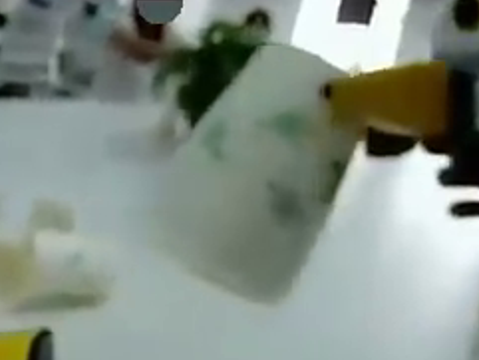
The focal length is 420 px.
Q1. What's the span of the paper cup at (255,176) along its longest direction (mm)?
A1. 87mm.

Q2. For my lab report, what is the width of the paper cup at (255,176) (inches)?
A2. 2.1in.

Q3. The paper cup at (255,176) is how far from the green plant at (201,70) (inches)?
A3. 28.2in.

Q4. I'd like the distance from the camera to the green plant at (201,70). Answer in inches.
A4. 32.4in.

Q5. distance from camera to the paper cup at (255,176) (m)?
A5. 0.140m.

